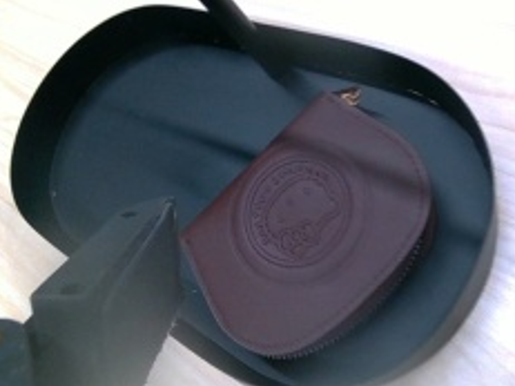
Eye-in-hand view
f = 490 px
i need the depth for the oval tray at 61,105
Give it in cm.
32.1 centimetres

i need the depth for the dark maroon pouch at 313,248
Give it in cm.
19.1 centimetres

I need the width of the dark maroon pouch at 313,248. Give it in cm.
10.5 centimetres

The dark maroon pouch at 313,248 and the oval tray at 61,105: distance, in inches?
8.9 inches

